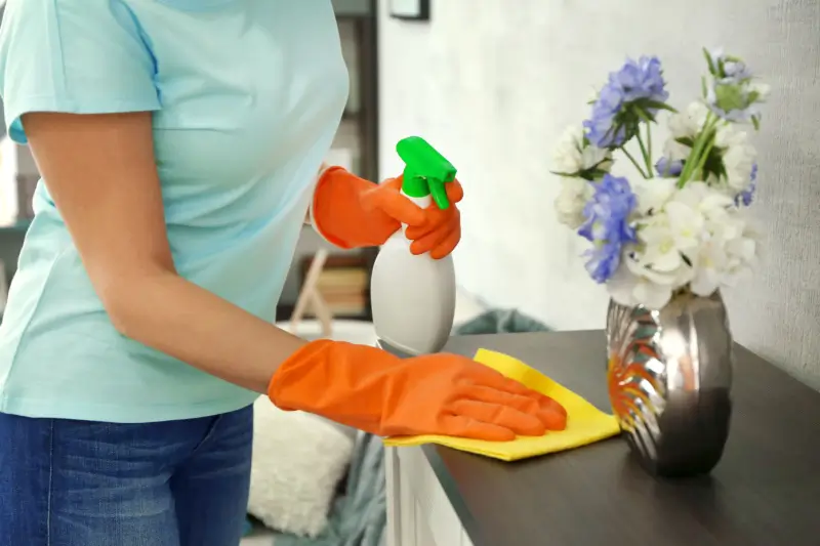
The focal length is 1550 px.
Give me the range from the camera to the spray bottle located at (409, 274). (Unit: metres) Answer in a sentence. From where the picture was taken, the spray bottle located at (409, 274) is about 1.814 metres away.
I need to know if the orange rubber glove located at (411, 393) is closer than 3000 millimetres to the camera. yes
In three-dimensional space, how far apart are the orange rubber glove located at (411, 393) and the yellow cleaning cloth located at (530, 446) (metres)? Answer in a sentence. A string stretched from the orange rubber glove located at (411, 393) to the yellow cleaning cloth located at (530, 446) would measure 0.125 metres.
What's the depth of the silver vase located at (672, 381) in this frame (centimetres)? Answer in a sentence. Looking through the camera, the silver vase located at (672, 381) is about 138.6 centimetres away.
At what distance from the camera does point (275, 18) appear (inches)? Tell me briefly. The z-distance from the camera to point (275, 18) is 64.6 inches.
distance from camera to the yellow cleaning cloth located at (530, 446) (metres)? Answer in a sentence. The distance between the lens and the yellow cleaning cloth located at (530, 446) is 1.457 metres.
